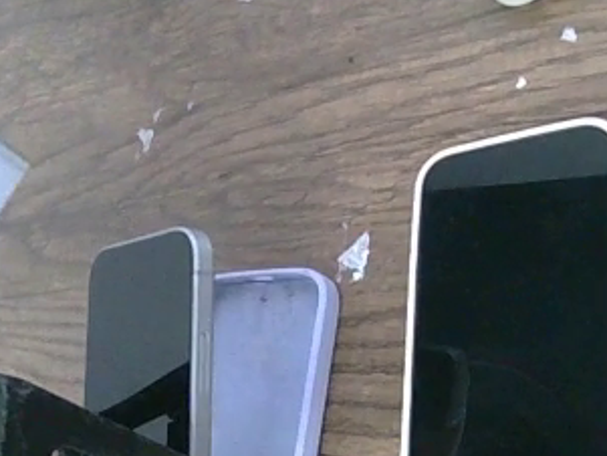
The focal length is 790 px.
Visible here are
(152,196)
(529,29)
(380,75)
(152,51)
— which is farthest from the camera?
(152,51)

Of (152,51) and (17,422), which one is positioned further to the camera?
(152,51)

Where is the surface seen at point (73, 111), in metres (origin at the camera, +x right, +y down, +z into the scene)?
(-0.133, -0.066, 0.478)

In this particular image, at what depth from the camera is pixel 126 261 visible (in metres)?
0.276

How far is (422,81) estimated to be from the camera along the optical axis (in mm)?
316

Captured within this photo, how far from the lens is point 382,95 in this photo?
32.7 centimetres

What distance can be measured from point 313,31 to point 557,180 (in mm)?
159

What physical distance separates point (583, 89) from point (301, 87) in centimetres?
13.3

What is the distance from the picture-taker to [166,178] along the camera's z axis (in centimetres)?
40.0

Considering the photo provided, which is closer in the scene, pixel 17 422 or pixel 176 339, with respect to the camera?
pixel 17 422

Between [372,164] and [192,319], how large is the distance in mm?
112

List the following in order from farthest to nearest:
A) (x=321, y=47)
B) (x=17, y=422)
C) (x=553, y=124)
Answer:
(x=321, y=47) > (x=553, y=124) > (x=17, y=422)

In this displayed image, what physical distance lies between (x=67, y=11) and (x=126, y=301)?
0.309 m

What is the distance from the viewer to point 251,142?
1.210 feet

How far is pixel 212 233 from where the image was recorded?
0.364 m

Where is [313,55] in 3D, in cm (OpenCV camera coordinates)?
(0.5, -7.6, 36.2)

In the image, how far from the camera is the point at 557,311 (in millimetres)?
234

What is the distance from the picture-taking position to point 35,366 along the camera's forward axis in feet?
1.371

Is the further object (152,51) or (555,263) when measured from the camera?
(152,51)

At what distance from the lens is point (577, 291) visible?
0.233m

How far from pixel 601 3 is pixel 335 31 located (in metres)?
0.122

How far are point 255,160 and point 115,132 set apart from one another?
0.114 metres

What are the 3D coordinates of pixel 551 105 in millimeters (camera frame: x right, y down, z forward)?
(87, -43, 275)
